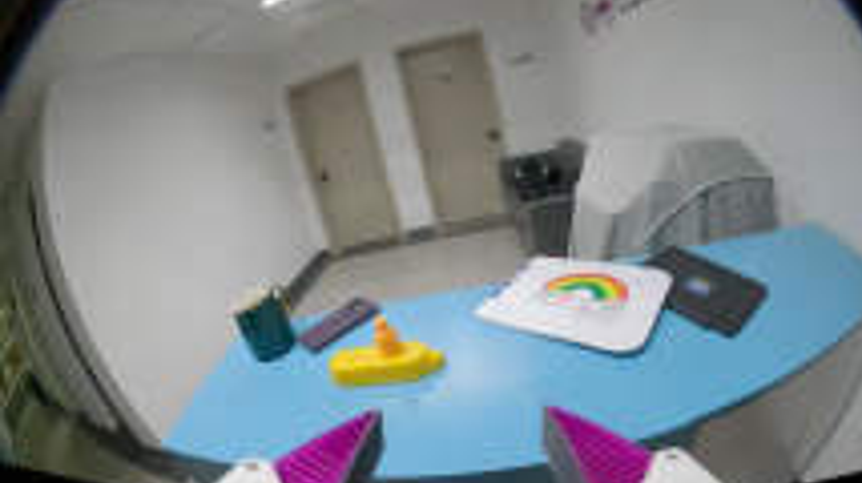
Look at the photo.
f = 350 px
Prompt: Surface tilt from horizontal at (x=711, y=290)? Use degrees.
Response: 1°

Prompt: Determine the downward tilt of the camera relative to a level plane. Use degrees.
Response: 20°

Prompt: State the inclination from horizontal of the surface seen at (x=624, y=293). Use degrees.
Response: 5°

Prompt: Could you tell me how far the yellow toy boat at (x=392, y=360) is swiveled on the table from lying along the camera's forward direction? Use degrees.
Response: 80°

